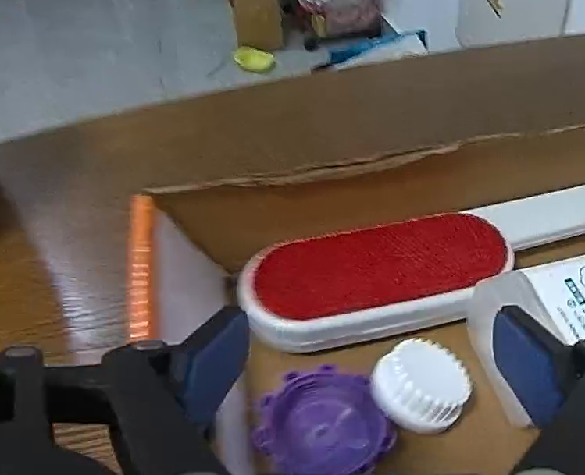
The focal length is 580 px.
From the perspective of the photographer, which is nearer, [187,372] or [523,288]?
[187,372]

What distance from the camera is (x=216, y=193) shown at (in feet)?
0.837

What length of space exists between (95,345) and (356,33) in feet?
6.064

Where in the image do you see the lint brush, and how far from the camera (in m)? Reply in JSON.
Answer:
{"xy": [376, 270], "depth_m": 0.261}

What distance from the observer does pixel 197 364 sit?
0.365ft

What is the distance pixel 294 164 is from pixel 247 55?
1.615 metres

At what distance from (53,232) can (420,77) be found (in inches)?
11.22

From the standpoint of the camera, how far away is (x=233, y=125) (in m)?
0.397

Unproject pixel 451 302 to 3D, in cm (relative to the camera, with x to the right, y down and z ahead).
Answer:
(7.0, 3.0, 25.2)

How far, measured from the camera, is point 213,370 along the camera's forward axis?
11.8cm

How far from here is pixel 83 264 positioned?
0.316 m

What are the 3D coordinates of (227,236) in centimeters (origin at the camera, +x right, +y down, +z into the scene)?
(-3.0, 0.0, 27.2)

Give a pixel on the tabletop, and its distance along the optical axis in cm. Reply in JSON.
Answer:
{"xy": [9, 246], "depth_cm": 32.9}

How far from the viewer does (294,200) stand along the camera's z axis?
26.5 cm

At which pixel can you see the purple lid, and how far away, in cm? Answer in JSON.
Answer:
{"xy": [322, 426], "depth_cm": 22.0}

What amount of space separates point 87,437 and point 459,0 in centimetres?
137.6

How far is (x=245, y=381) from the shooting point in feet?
0.837

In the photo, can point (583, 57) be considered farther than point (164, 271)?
Yes

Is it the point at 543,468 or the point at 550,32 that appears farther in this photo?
the point at 550,32

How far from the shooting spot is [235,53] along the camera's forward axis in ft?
6.223

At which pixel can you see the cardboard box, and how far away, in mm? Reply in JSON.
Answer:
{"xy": [533, 153], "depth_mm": 271}
